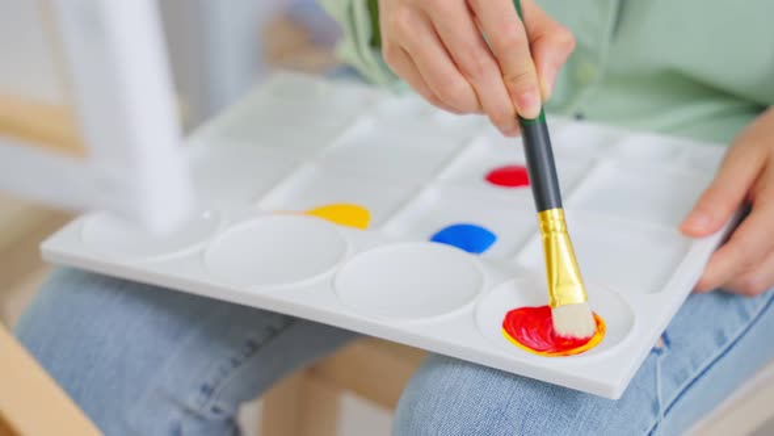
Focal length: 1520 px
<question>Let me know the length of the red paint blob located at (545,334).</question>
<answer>About 4.0 centimeters</answer>
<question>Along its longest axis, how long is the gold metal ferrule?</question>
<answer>About 4.0 centimeters</answer>
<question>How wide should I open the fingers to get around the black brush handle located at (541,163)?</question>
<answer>About 1.1 centimeters</answer>
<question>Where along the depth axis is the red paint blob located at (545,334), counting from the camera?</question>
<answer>About 62.9 centimeters</answer>
